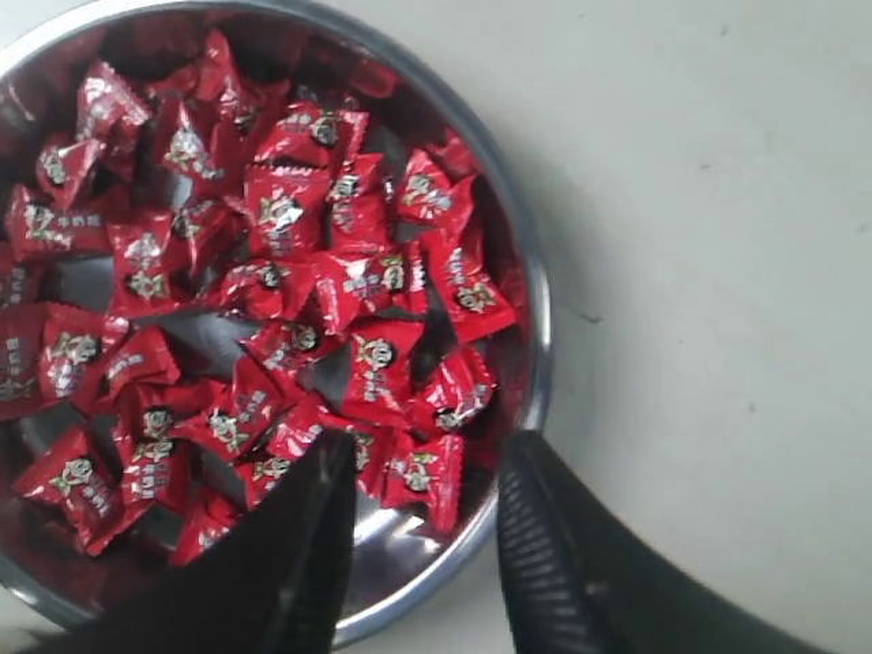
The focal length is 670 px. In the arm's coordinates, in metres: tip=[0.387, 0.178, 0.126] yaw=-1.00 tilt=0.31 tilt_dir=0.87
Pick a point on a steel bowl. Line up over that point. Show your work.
Steel bowl: pixel (403, 562)
Spot straight below the gripper: (456, 368)
Gap right in the image ≈ -0.017 m
Gap up in the image ≈ -0.070 m
Image right, in the arm's axes = (cos(yaw), sin(yaw)) = (cos(-1.00), sin(-1.00)) = (0.540, -0.841)
Image up, in the arm's axes = (-sin(yaw), cos(yaw)) = (0.841, 0.540)
Move = gap right × image right + gap up × image up = -0.017 × (0.540, -0.841) + (-0.070) × (0.841, 0.540) = (-0.068, -0.024) m
Target = tip + move = (0.387, 0.178) + (-0.068, -0.024) = (0.319, 0.154) m
Length of the move = √((-0.068)² + (-0.024)²) = 0.072 m
Lined up before moving (within 0.02 m)? 0.072 ≥ 0.02, so no
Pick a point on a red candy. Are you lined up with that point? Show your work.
Red candy: pixel (423, 470)
Spot straight below the gripper: (456, 368)
Gap right in the image ≈ -0.010 m
Gap up in the image ≈ -0.035 m
Image right, in the arm's axes = (cos(yaw), sin(yaw)) = (cos(-1.00), sin(-1.00)) = (0.540, -0.841)
Image up, in the arm's axes = (-sin(yaw), cos(yaw)) = (0.841, 0.540)
Move = gap right × image right + gap up × image up = -0.010 × (0.540, -0.841) + (-0.035) × (0.841, 0.540) = (-0.035, -0.010) m
Target = tip + move = (0.387, 0.178) + (-0.035, -0.010) = (0.352, 0.168) m
Length of the move = √((-0.035)² + (-0.010)²) = 0.036 m
Lined up (within 0.02 m)? 0.036 ≥ 0.02, so no
